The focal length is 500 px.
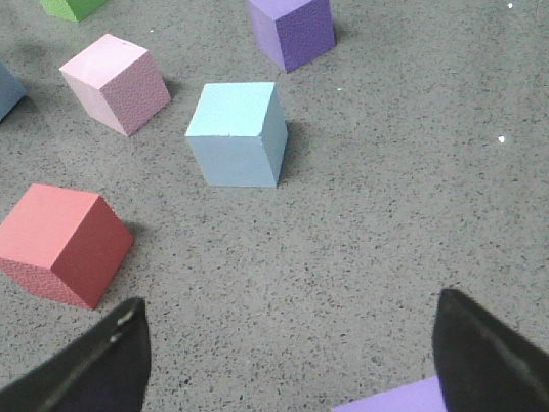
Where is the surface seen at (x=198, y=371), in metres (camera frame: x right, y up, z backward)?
(-0.049, -0.106, -0.330)

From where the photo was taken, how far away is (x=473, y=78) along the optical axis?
44.1 cm

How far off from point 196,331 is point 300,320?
0.235ft

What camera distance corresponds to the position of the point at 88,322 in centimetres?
36.8

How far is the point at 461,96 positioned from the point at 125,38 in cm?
38.2

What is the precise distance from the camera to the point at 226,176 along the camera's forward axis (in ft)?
1.342

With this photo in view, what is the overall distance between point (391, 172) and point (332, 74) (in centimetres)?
13.7

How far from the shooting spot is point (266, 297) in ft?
1.153

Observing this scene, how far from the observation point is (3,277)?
408mm

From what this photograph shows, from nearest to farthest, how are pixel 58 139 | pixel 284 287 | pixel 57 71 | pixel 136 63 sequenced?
pixel 284 287
pixel 136 63
pixel 58 139
pixel 57 71

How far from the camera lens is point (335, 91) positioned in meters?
0.466

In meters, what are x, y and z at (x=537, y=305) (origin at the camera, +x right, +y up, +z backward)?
(0.163, -0.062, -0.311)

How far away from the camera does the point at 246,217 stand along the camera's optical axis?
0.396m

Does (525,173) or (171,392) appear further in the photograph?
(525,173)

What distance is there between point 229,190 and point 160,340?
13.1cm

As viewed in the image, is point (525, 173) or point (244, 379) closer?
point (244, 379)

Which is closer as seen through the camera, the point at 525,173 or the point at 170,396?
the point at 170,396

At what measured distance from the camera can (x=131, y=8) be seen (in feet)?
2.056

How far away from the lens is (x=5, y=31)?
648 millimetres

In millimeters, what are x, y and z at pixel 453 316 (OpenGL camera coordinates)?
(37, -23, -104)

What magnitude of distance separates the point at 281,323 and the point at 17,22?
55.9 cm

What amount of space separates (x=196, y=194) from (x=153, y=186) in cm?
4.2

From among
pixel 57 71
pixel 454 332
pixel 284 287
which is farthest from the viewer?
pixel 57 71
